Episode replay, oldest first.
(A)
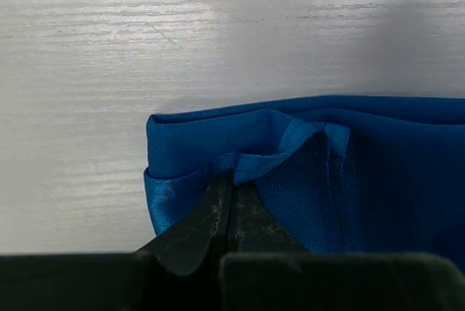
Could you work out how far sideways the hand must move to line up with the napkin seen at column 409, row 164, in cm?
Centering the tool tip on the napkin seen at column 409, row 164 calls for a sideways translation of 6.4 cm right.

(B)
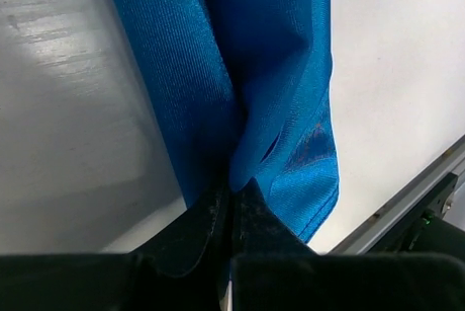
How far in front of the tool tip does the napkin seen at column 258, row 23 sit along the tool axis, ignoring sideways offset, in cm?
The forward distance from the fingertips along the gripper's pointing direction to the napkin seen at column 258, row 23 is 2.5 cm.

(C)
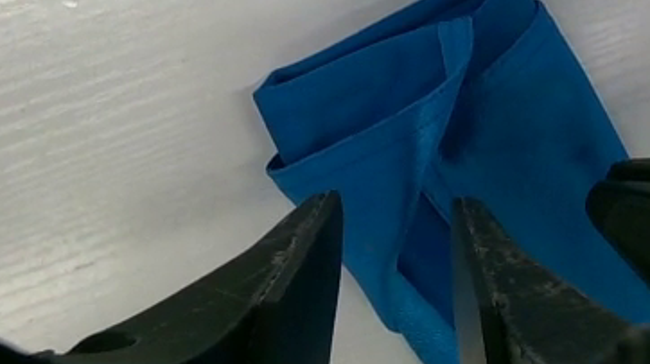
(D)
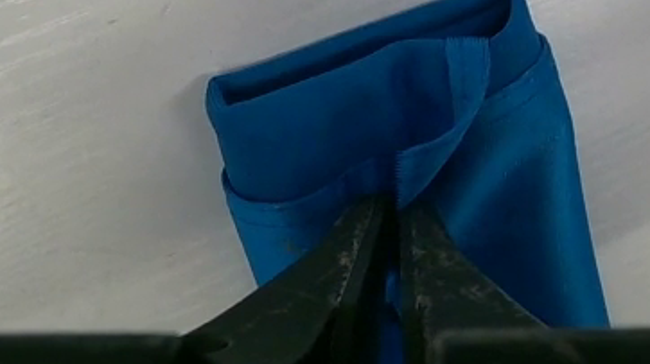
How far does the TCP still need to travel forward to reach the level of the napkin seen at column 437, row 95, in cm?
Projected onto the approach axis, the distance from the fingertips to the napkin seen at column 437, row 95 comes to 2.1 cm.

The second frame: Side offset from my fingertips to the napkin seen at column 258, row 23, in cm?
Measured sideways from the fingers, the position of the napkin seen at column 258, row 23 is 0.8 cm right.

